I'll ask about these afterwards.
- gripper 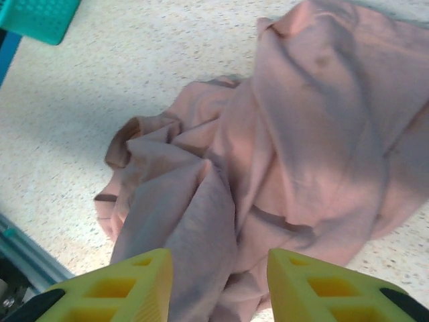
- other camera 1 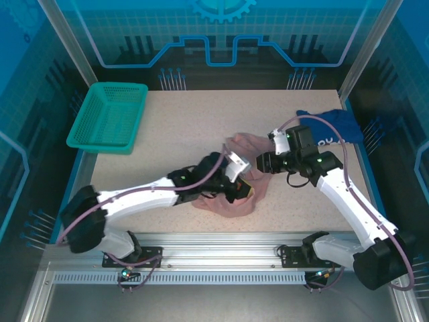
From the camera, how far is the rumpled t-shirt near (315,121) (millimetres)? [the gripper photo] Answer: 229 millimetres
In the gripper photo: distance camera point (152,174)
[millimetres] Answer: 279 millimetres
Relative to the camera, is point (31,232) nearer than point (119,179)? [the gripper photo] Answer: no
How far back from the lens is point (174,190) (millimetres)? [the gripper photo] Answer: 233 millimetres
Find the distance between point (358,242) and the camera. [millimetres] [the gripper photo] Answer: 210 millimetres
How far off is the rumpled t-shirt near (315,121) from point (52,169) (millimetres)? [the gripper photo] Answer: 414 millimetres
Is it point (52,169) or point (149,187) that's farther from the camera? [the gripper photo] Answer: point (52,169)
